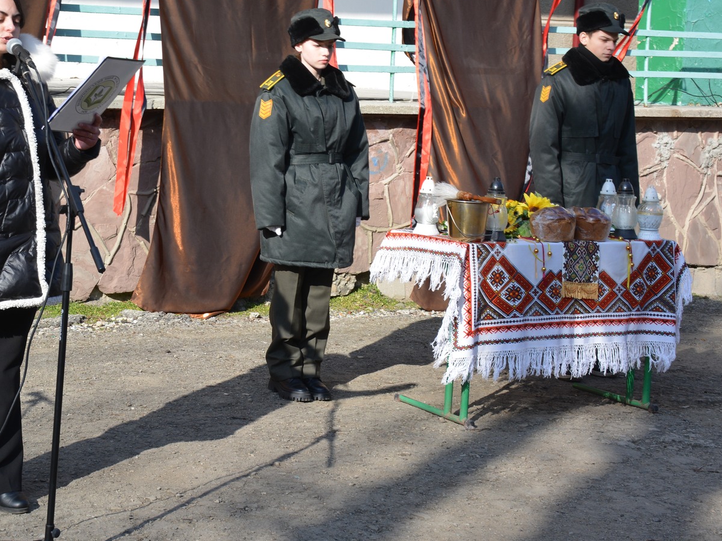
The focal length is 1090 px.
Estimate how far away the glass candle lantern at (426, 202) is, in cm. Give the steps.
Edges: (428, 176), (426, 234)
True size ≈ 28.4 cm
Size in the image = √((428 - 426)² + (234 - 176)²) = 58 px
Depth = focal length · true size / size in the image = 1090 · 28.4 / 58 = 533.7 cm
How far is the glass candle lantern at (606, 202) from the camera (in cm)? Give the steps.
Edges: (611, 179), (608, 218)
True size ≈ 20.3 cm
Size in the image = √((611 - 608)² + (218 - 179)²) = 39 px
Depth = focal length · true size / size in the image = 1090 · 20.3 / 39 = 567.4 cm
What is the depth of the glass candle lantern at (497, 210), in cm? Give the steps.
Edges: (498, 176), (494, 241)
True size ≈ 30.3 cm
Size in the image = √((498 - 494)² + (241 - 176)²) = 65 px
Depth = focal length · true size / size in the image = 1090 · 30.3 / 65 = 508.1 cm
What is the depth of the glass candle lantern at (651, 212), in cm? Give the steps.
Edges: (650, 185), (650, 240)
True size ≈ 28.0 cm
Size in the image = 240 - 185 = 55 px
Depth = focal length · true size / size in the image = 1090 · 28.0 / 55 = 554.9 cm
